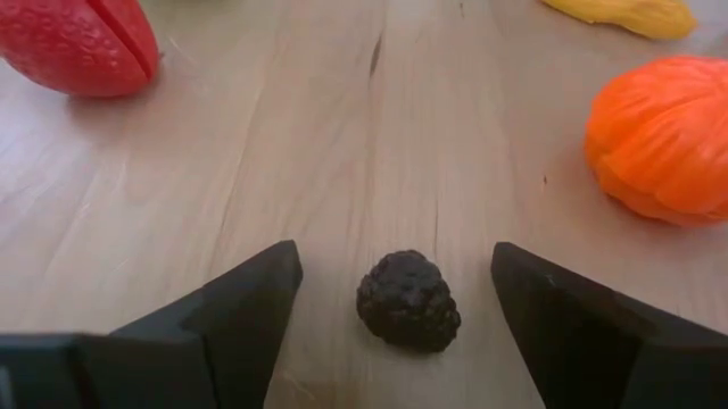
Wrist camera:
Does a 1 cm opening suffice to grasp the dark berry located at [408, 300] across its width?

no

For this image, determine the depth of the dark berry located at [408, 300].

I'd estimate 3.5 in.

